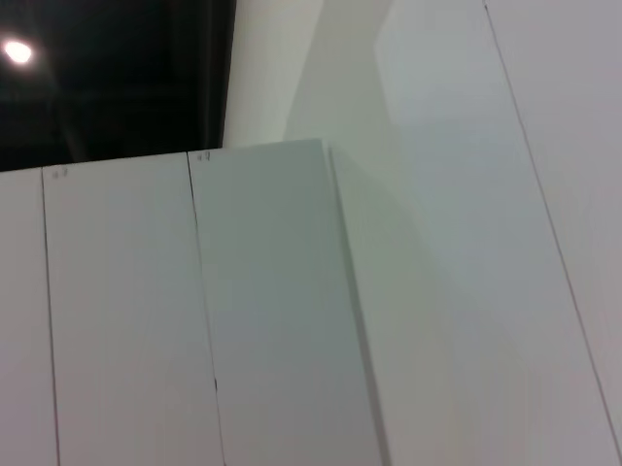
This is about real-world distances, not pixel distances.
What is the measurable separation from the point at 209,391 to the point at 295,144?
0.632 m

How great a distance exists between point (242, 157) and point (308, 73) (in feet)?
0.909

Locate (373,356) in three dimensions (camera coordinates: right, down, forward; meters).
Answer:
(0.125, 0.271, 1.305)

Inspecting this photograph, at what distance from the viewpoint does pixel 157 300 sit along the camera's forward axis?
1.364 m

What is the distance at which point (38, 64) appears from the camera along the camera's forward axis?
14.418ft

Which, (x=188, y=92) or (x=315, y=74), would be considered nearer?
(x=315, y=74)

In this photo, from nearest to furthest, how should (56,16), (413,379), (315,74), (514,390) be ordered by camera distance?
(514,390) < (413,379) < (315,74) < (56,16)

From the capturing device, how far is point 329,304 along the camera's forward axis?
1.392 metres

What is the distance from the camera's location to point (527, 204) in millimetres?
693

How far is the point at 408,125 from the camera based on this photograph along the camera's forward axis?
38.47 inches

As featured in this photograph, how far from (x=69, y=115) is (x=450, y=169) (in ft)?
15.233

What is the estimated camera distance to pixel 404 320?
1.099 m

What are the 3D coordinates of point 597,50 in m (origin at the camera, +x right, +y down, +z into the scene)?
(0.262, -0.172, 0.556)

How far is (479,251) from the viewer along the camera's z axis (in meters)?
0.806

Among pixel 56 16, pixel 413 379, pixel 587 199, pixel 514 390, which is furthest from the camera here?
pixel 56 16

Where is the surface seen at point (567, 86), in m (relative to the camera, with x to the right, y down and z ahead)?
(0.253, -0.150, 0.603)

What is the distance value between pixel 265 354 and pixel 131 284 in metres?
0.349

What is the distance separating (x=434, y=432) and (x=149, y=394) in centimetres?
64.7

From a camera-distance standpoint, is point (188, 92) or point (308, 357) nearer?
point (308, 357)

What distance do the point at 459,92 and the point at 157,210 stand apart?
0.847m

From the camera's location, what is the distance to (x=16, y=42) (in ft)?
13.757

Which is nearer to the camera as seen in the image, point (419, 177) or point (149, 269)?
point (419, 177)

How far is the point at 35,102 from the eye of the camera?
476.1cm
